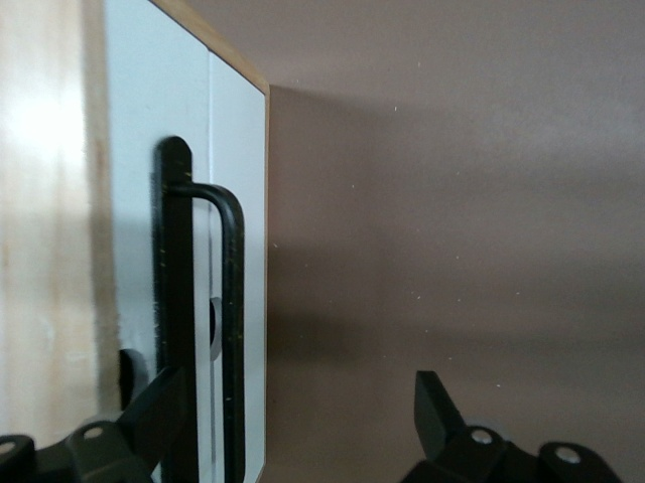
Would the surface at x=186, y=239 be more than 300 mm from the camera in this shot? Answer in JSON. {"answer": false}
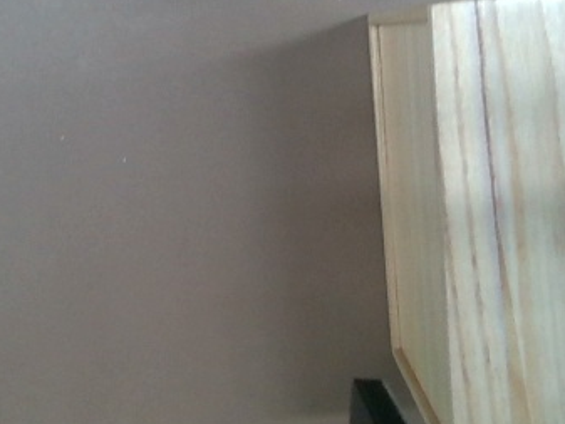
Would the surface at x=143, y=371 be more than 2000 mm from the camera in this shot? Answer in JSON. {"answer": false}
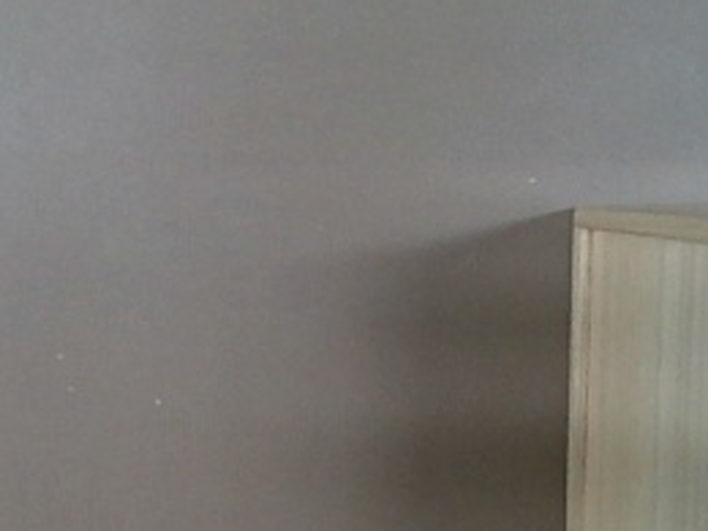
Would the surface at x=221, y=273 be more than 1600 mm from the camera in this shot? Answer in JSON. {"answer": false}
